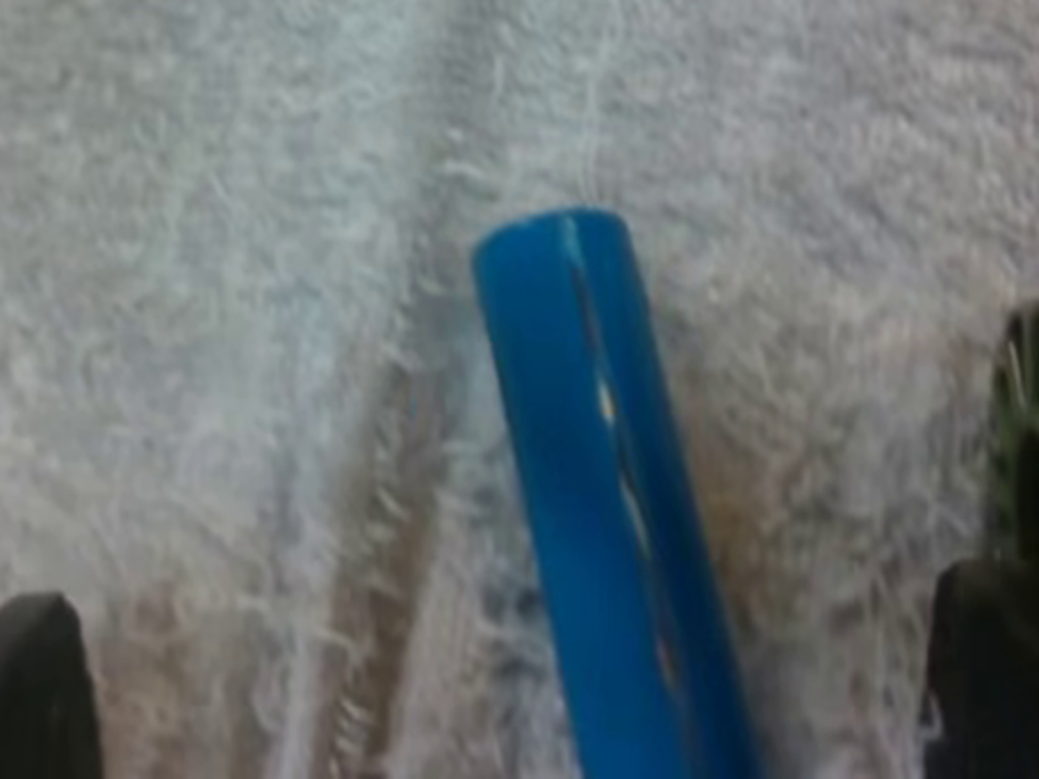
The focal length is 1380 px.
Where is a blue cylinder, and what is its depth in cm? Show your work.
Location: (648, 666)
Endpoints: (531, 525), (688, 486)
Apparent size = √((688 − 531)² + (525 − 486)²) = 162 px
Physical size ≈ 1.7 cm
Distance from the camera = focal length × physical size ÷ apparent size = 1380 × 1.7 ÷ 162 = 14.5 cm
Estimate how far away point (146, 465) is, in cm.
16.6
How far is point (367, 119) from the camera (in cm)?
17.3
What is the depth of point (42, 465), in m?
0.17
